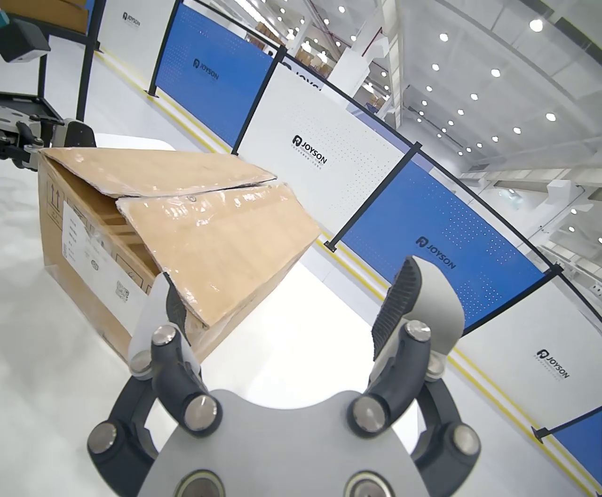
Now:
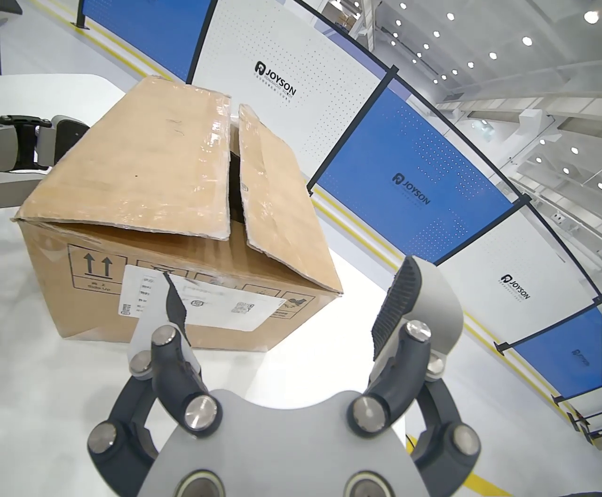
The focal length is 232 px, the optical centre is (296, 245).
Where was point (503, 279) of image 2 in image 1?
[539, 355]
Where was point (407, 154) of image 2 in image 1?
[431, 219]
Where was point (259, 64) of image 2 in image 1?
[297, 137]
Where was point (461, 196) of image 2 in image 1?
[489, 264]
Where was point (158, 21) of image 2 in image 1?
[217, 98]
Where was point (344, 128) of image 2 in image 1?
[369, 192]
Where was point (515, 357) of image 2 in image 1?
[555, 447]
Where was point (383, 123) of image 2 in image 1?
[406, 190]
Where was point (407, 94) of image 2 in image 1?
[430, 167]
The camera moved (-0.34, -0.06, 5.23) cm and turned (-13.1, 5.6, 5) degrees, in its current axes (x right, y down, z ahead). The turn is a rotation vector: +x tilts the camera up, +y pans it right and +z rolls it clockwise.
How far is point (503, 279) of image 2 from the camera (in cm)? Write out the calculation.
Match in image 1: (539, 355)
Lens distortion: too large to triangulate
Depth by eye ~ 208.5 cm
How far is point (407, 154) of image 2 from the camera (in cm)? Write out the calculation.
Match in image 1: (431, 219)
Lens distortion: small
Without the rotation = (431, 219) rotated by (13.1, -5.6, -5) degrees = (404, 155)
Parallax in x = 404 - 407 = -3 px, too small to triangulate
Depth by eye ~ 183.2 cm
